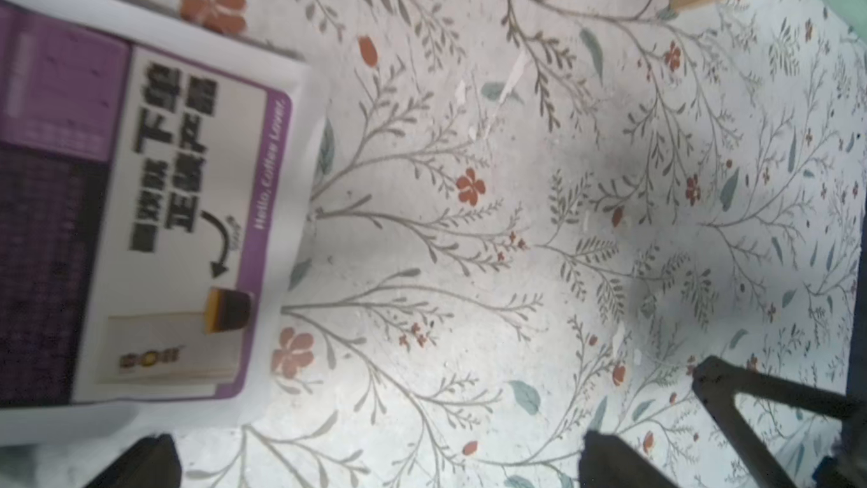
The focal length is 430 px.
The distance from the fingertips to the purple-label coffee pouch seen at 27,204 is 90mm.
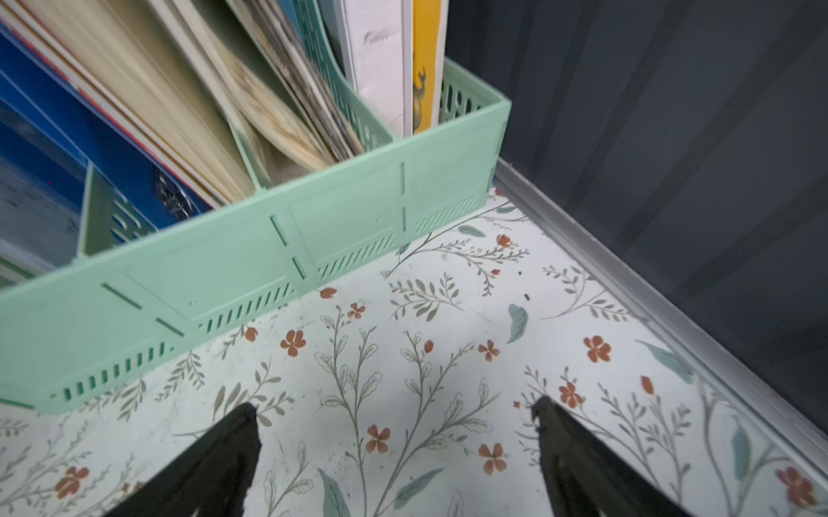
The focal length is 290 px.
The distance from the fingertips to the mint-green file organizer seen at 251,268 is 137mm.
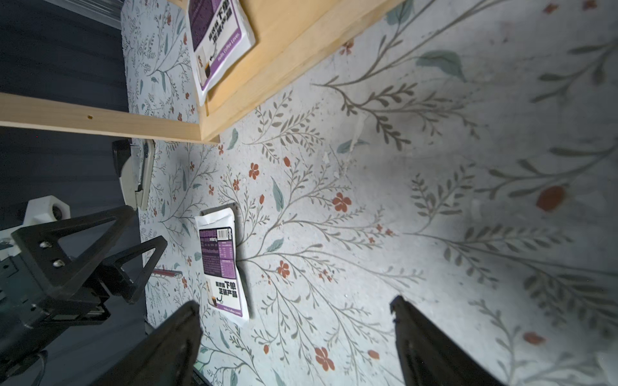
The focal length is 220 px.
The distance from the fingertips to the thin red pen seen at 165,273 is 414mm.
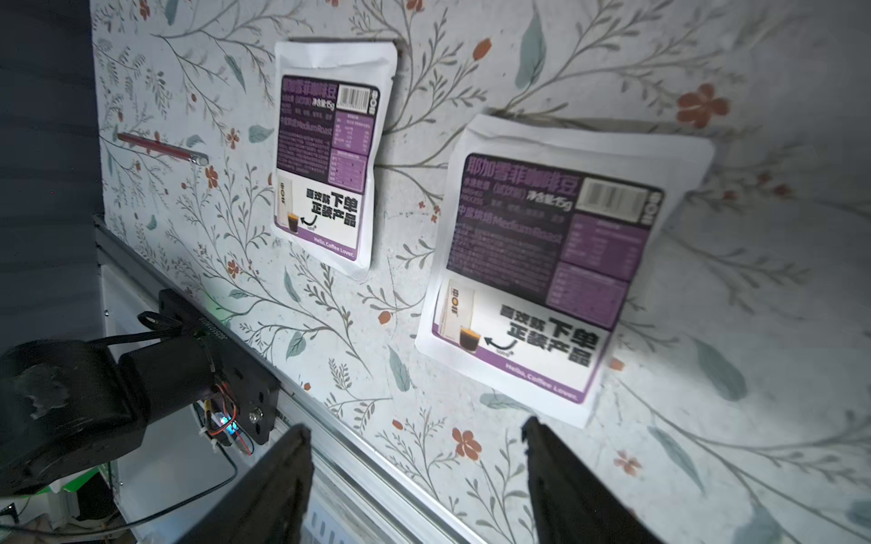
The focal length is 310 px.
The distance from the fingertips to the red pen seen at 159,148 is 365mm.
